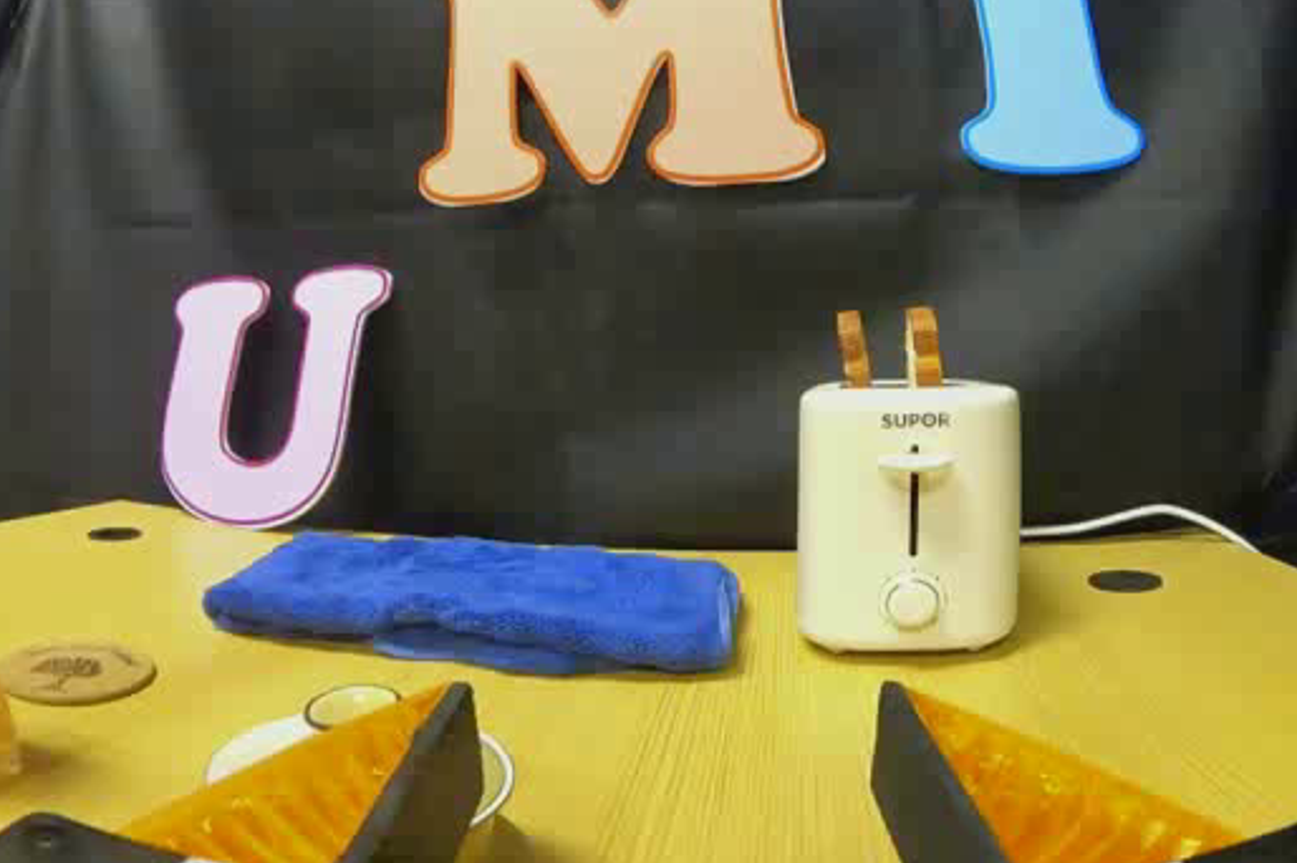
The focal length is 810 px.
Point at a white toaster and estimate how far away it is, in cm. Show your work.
Pixel: (907, 505)
Opposite edges: (798, 516), (1018, 516)
Size in the image = 1018 - 798 = 220 px
True size ≈ 12.3 cm
Distance from the camera = focal length × true size / size in the image = 810 × 12.3 / 220 = 45.3 cm
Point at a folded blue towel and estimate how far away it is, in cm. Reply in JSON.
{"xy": [480, 601], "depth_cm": 43.0}
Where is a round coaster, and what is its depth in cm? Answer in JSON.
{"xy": [74, 672], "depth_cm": 30.8}
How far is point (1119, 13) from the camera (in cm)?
60.6
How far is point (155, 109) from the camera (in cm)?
79.8
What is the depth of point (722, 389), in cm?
71.2
